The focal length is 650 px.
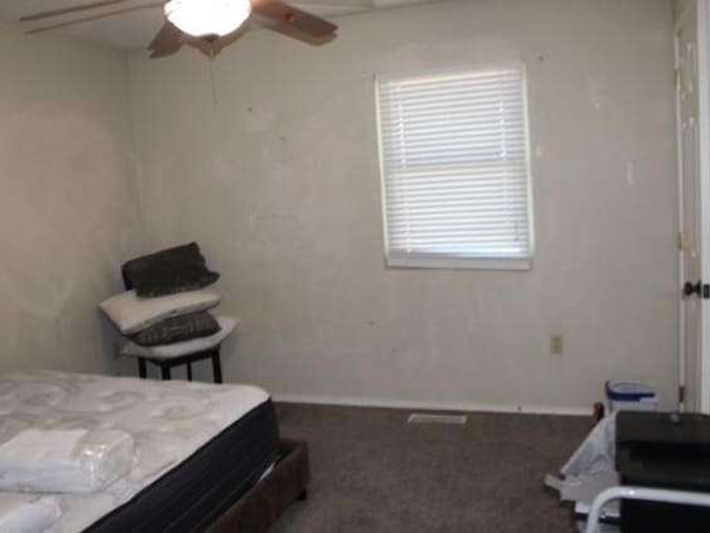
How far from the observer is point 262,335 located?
4.52 metres

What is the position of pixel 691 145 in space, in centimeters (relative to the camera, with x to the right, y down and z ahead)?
(157, -56, 300)

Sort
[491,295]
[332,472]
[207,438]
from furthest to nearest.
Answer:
[491,295] > [332,472] > [207,438]

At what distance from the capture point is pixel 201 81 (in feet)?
14.5

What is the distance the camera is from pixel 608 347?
3.79 metres

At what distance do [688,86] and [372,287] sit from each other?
6.92ft

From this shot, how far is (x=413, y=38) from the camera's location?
3918mm

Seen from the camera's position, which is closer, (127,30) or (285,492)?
(285,492)

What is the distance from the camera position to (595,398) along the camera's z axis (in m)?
3.85

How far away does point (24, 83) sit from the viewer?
3.80 metres

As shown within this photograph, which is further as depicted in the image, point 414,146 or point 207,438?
point 414,146

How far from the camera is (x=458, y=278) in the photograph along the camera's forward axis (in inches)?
158

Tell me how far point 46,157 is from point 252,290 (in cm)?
150

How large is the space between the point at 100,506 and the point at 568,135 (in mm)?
3020

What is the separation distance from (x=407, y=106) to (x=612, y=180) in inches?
50.4

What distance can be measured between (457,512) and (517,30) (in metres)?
2.62

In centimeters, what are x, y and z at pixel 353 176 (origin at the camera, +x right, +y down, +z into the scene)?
(-1, -57, 415)

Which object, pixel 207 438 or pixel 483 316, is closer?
pixel 207 438

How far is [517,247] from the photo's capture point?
389 cm

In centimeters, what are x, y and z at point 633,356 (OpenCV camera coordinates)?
(161, 52, 375)

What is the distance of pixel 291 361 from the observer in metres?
4.47

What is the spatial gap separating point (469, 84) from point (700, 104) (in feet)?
4.78

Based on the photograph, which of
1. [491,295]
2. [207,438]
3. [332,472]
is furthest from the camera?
[491,295]
